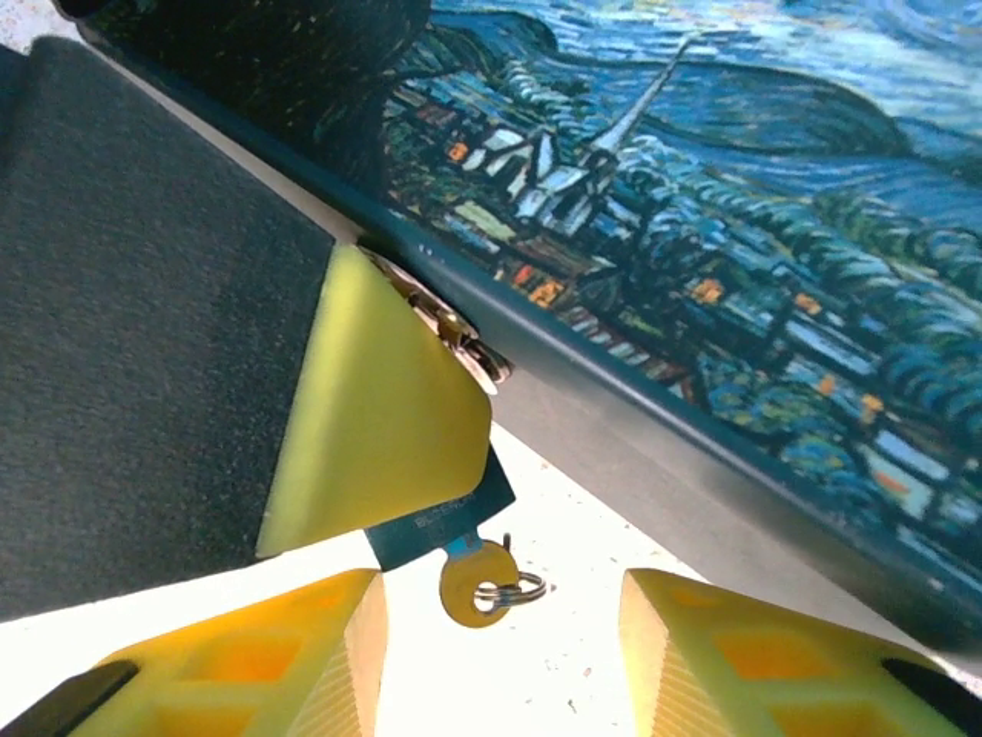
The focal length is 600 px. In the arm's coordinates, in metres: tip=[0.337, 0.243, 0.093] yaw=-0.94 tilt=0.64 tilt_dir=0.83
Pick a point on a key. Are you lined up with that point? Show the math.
Key: at (479, 587)
Spot straight below the gripper: (507, 590)
Error right in the picture ≈ -0.005 m
Error up in the picture ≈ 0.000 m
Picture right, in the arm's axes = (cos(yaw), sin(yaw)) = (cos(-0.94), sin(-0.94)) = (0.590, -0.808)
Picture up, in the arm's axes = (-sin(yaw), cos(yaw)) = (0.808, 0.590)
Move = error right * picture right + error up * picture up = -0.005 * (0.590, -0.808) + 0.000 * (0.808, 0.590) = (-0.003, 0.004) m
Goal = tip + move = (0.337, 0.243) + (-0.003, 0.004) = (0.334, 0.247) m
Length of the move = sqrt((-0.003)^2 + 0.004^2) = 0.005 m
Lined up (within 0.02 m)? 0.005 < 0.02, so yes
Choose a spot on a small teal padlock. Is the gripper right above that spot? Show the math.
Small teal padlock: at (438, 530)
Spot straight below the gripper: (507, 590)
Error right in the picture ≈ -0.010 m
Error up in the picture ≈ 0.011 m
Picture right, in the arm's axes = (cos(yaw), sin(yaw)) = (cos(-0.94), sin(-0.94)) = (0.590, -0.808)
Picture up, in the arm's axes = (-sin(yaw), cos(yaw)) = (0.808, 0.590)
Move = error right * picture right + error up * picture up = -0.010 * (0.590, -0.808) + 0.011 * (0.808, 0.590) = (0.003, 0.015) m
Goal = tip + move = (0.337, 0.243) + (0.003, 0.015) = (0.340, 0.258) m
Length of the move = sqrt(0.003^2 + 0.015^2) = 0.015 m
Lined up (within 0.02 m)? 0.015 < 0.02, so yes
